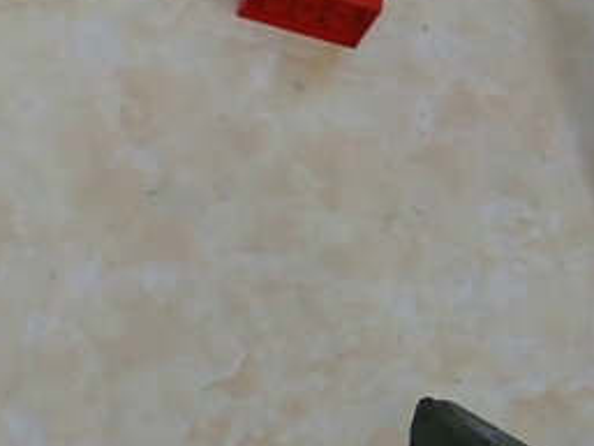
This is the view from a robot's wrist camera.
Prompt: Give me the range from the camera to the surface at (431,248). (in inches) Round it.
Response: Roughly 19 in.

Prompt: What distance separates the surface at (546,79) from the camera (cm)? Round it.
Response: Roughly 56 cm.

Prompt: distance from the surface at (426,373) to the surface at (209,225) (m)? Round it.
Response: Roughly 0.12 m.

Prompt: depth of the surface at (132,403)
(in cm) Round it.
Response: Roughly 40 cm.

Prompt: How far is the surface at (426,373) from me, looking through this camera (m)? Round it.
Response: Roughly 0.46 m.

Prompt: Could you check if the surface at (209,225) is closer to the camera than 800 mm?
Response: Yes.

